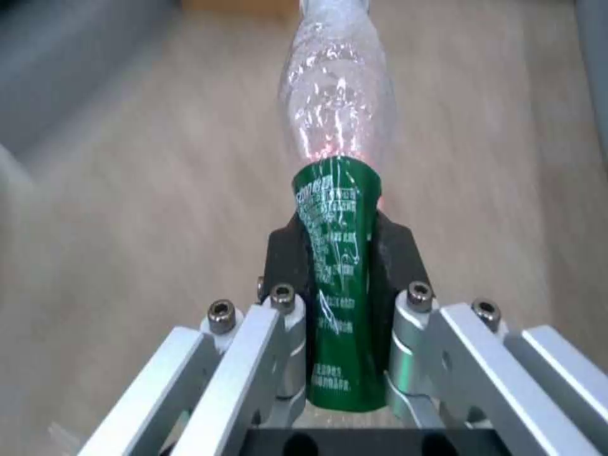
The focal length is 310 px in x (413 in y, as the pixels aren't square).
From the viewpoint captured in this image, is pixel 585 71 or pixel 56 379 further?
pixel 585 71

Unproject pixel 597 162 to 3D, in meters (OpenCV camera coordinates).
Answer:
(0.636, -0.108, 0.660)

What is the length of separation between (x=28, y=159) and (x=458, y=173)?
38.58 inches

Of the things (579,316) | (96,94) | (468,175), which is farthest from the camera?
(96,94)

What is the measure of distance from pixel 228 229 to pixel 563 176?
713 millimetres

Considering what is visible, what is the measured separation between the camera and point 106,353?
0.54 metres

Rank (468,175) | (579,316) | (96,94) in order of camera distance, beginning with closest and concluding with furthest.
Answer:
1. (579,316)
2. (468,175)
3. (96,94)

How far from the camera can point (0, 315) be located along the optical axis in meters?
0.57

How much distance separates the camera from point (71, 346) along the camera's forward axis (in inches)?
21.18

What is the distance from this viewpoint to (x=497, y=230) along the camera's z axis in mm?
597

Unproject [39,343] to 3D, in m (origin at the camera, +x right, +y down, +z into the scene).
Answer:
(-0.473, 0.154, 0.547)

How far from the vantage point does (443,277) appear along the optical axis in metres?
0.56

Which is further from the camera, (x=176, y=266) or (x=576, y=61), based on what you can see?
(x=576, y=61)

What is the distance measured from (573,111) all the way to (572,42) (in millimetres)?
268

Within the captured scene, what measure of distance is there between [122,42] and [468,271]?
0.96 m

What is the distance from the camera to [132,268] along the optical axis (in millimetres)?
600

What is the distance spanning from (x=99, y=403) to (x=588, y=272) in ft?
2.79

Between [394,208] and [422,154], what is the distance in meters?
0.15

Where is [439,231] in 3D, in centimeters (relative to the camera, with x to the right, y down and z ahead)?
(27.1, 0.4, 61.0)

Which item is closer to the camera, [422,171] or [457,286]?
[457,286]

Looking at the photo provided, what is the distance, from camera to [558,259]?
55.4 centimetres

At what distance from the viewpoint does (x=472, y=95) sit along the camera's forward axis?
810mm

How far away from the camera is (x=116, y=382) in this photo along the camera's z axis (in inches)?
20.12
